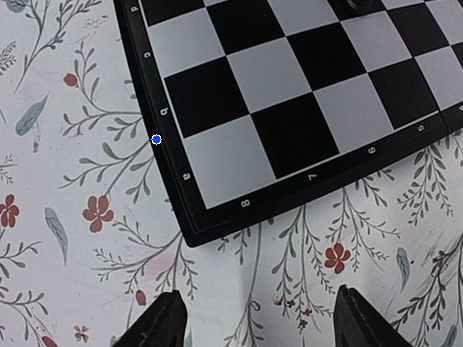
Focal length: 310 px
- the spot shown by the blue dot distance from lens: 0.14 m
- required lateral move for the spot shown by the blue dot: left
